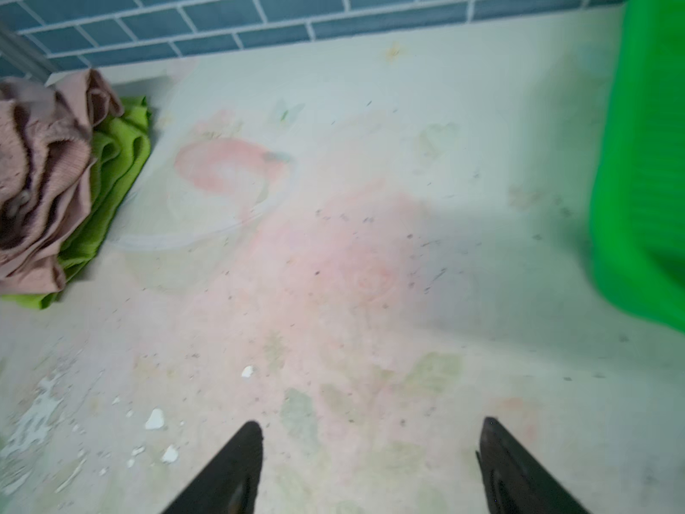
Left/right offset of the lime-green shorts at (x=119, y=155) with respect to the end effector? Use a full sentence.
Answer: Lining my fingers up with the lime-green shorts at (x=119, y=155) takes a sideways move of 11.9 in left.
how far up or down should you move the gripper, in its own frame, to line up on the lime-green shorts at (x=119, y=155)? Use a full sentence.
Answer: The vertical component of the lime-green shorts at (x=119, y=155)'s offset from the gripper axis, in the wrist image, is 1.6 in up.
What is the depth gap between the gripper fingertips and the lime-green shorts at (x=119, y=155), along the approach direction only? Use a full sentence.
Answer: Along where the gripper points, the separation between its tips and the lime-green shorts at (x=119, y=155) is 12.7 in.
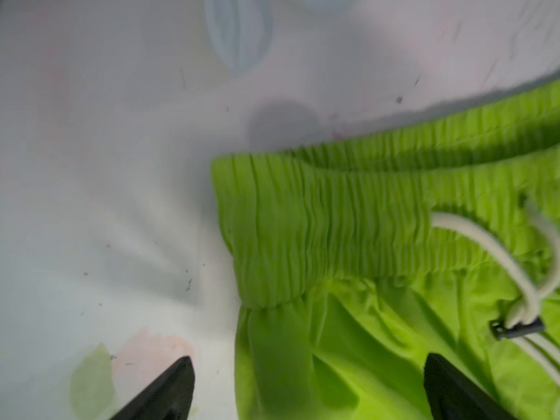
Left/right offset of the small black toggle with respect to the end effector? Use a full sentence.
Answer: Lining my fingers up with the small black toggle takes a sideways move of 5.0 in right.
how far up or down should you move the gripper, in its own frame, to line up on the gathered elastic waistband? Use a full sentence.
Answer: The vertical component of the gathered elastic waistband's offset from the gripper axis, in the wrist image, is 1.4 in up.
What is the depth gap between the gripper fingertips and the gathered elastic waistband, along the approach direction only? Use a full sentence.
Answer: Along where the gripper points, the separation between its tips and the gathered elastic waistband is 1.8 in.
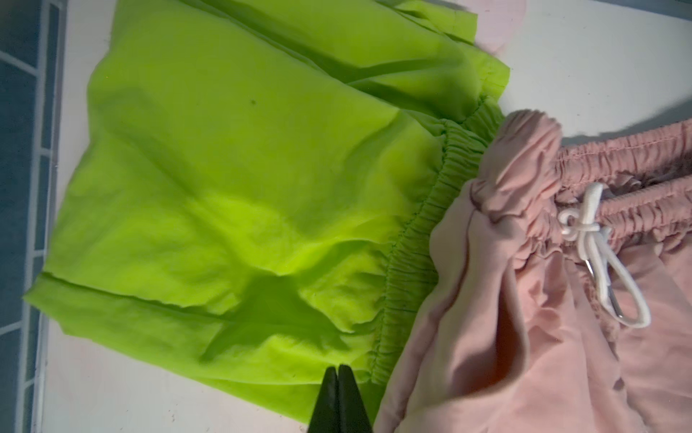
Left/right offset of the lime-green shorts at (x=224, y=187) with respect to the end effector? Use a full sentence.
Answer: Lining my fingers up with the lime-green shorts at (x=224, y=187) takes a sideways move of 2.8 in left.
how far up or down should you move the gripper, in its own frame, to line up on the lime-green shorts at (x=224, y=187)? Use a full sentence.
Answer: The vertical component of the lime-green shorts at (x=224, y=187)'s offset from the gripper axis, in the wrist image, is 1.7 in up.
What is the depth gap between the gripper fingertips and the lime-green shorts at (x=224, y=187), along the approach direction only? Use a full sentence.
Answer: Along where the gripper points, the separation between its tips and the lime-green shorts at (x=224, y=187) is 3.5 in.
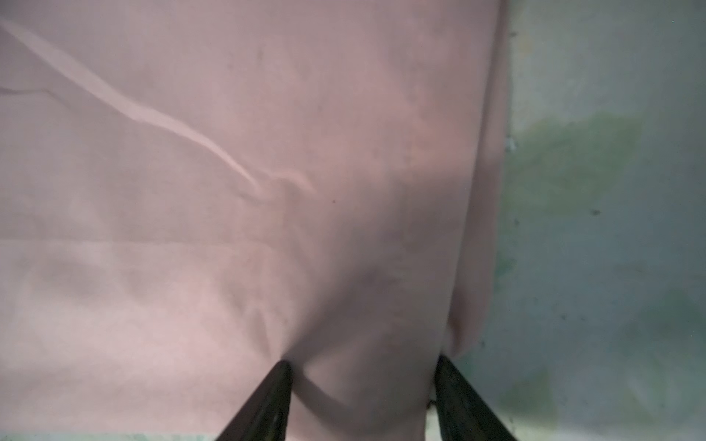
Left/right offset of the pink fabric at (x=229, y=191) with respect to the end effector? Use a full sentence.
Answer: Lining my fingers up with the pink fabric at (x=229, y=191) takes a sideways move of 1.7 in left.
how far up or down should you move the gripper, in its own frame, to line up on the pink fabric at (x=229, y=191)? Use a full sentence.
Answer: The vertical component of the pink fabric at (x=229, y=191)'s offset from the gripper axis, in the wrist image, is 2.4 in up.
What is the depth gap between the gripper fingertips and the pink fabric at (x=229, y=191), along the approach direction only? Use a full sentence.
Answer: Along where the gripper points, the separation between its tips and the pink fabric at (x=229, y=191) is 0.7 in.
